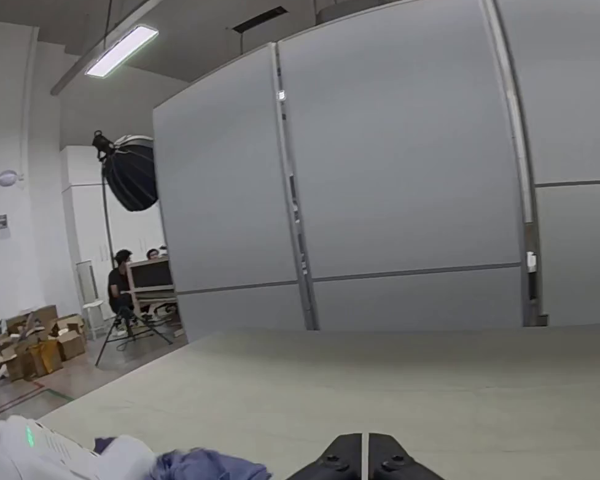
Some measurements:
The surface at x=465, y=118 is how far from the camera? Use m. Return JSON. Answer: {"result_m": 1.250}
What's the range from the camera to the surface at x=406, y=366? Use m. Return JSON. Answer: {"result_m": 0.768}
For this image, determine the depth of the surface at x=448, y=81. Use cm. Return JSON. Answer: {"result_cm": 126.9}
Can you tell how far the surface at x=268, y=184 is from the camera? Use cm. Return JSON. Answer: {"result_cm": 172.8}
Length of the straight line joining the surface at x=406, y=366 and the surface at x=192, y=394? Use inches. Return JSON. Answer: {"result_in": 21.8}
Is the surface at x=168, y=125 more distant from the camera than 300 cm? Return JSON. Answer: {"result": false}
